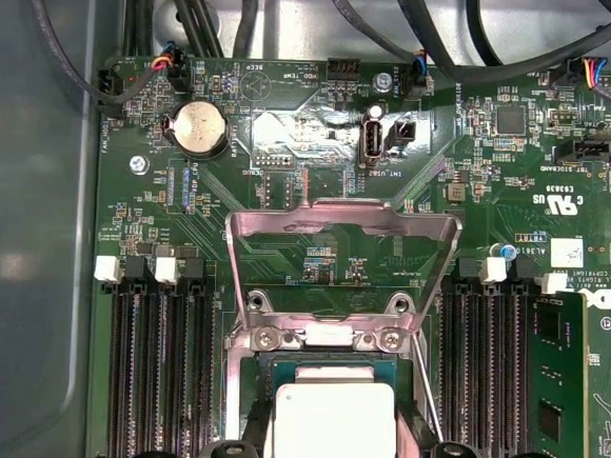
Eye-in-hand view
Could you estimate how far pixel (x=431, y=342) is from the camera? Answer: ~15.8 centimeters
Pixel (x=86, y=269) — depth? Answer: ~15.7 centimeters
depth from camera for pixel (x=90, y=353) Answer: ~15.5 centimeters
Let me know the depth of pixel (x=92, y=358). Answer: ~15.5 centimeters
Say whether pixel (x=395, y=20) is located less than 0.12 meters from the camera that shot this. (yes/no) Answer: no
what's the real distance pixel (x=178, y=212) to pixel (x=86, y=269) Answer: ~4.0 centimeters
